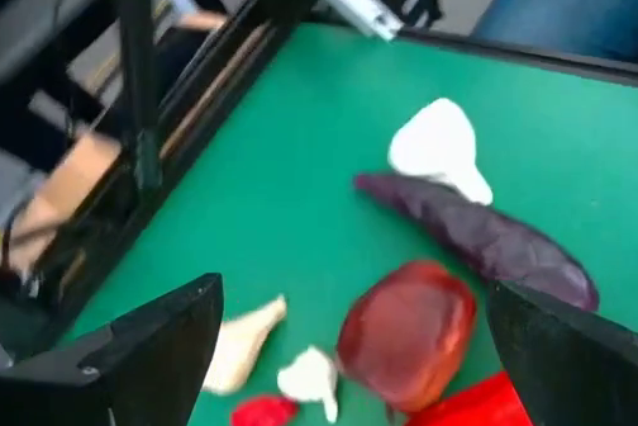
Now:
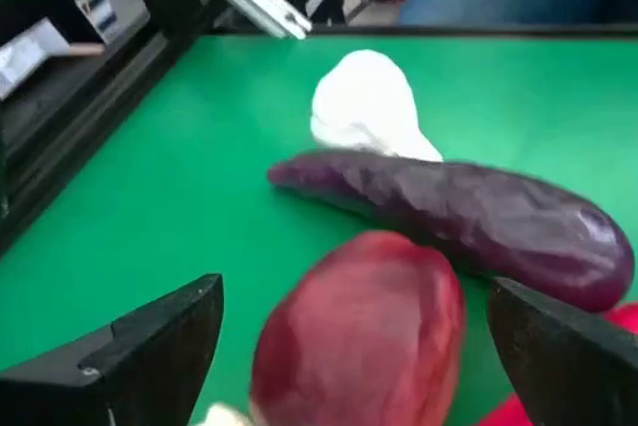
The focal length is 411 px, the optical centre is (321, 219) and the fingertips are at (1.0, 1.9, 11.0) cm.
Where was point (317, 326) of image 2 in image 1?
[376, 323]
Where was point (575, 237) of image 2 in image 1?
[557, 284]
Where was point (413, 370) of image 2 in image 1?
[430, 359]
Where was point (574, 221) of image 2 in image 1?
[559, 273]
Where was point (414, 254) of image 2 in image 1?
[444, 282]
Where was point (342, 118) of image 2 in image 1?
[412, 164]
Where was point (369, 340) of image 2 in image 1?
[406, 338]
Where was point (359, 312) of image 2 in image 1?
[403, 318]
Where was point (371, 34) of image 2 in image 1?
[452, 46]
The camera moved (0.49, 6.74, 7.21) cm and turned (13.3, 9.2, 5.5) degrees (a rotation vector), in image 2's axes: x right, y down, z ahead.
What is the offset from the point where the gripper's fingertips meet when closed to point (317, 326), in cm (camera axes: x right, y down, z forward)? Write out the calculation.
Match in image 1: (376, 323)
Lens distortion: small
Without the rotation = (376, 323) rotated by (-13.3, -9.2, -5.5) degrees = (327, 428)
Shift in y = 428 - 326 = 102 px
Pixels from centre = 428 - 219 = 209 px
Depth = (focal length · move down - pixels from centre · move ahead) / shift = (411 · 6.74 - 209 · 7.21) / 102 = (2770.14 - 1506.89) / 102 = 1263.25 / 102 = 12.4 cm
Right of the camera = (x - centre x) · depth / focal length = (317 - 321) · 12.4 / 411 = -0.1 cm
Down from the camera = (y - centre y) · depth / focal length = (326 - 219) · 12.4 / 411 = 3.2 cm
From the fingertips = (right, down, depth) - fingertips = (-0.1, 3.2, 12.4) - (1.0, 1.9, 11.0) = (-1.1, 1.3, 1.4) cm
Between the fingers? maybe
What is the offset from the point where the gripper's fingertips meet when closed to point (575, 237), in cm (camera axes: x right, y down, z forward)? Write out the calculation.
Match in image 1: (557, 284)
Lens distortion: small
Without the rotation = (557, 284) rotated by (-13.3, -9.2, -5.5) degrees = (496, 358)
Shift in y = 358 - 237 = 121 px
Pixels from centre = 358 - 219 = 139 px
Depth = (focal length · move down - pixels from centre · move ahead) / shift = (411 · 6.74 - 139 · 7.21) / 121 = (2770.14 - 1002.19) / 121 = 1767.95 / 121 = 14.6 cm
Right of the camera = (x - centre x) · depth / focal length = (575 - 321) · 14.6 / 411 = 9.0 cm
Down from the camera = (y - centre y) · depth / focal length = (237 - 219) · 14.6 / 411 = 0.6 cm
From the fingertips = (right, down, depth) - fingertips = (9.0, 0.6, 14.6) - (1.0, 1.9, 11.0) = (8.0, -1.3, 3.6) cm
Between the fingers? no
